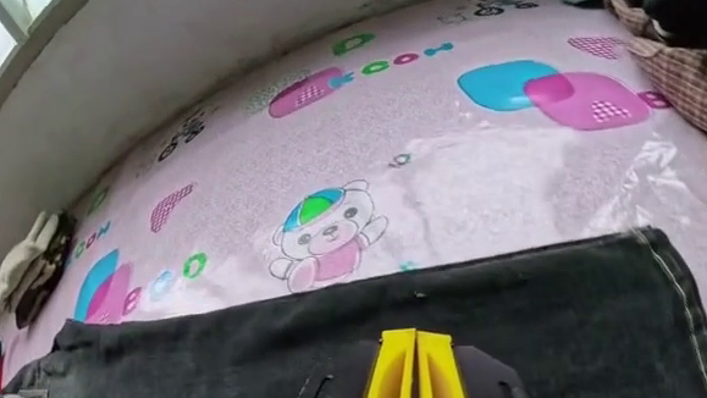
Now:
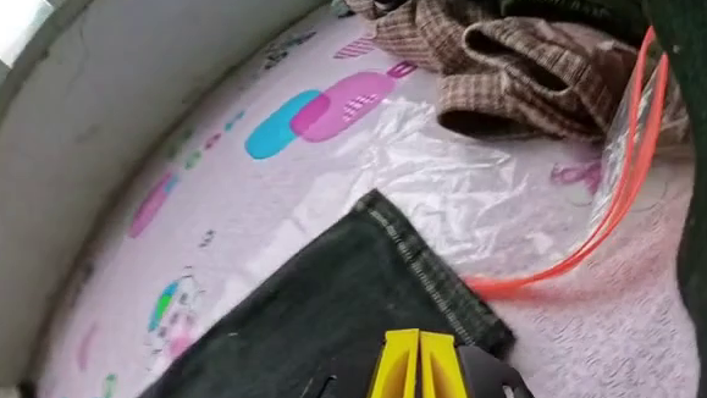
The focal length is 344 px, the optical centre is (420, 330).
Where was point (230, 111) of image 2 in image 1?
[429, 38]
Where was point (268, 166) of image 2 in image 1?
[494, 120]
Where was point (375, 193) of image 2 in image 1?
[659, 233]
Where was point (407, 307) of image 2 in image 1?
[675, 373]
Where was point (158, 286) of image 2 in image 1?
[307, 184]
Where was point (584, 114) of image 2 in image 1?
out of view
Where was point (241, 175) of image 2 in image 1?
[453, 112]
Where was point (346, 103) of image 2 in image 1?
[594, 101]
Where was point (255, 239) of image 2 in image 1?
[477, 195]
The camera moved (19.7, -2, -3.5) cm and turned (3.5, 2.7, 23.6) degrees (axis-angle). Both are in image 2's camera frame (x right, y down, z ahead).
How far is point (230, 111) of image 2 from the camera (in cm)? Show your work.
Same point in image 1: (429, 38)
Lens distortion: too large to triangulate
Depth by eye ~ 64.0 cm
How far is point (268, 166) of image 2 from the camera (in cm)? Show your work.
Same point in image 1: (494, 120)
Lens distortion: too large to triangulate
Depth by eye ~ 46.4 cm
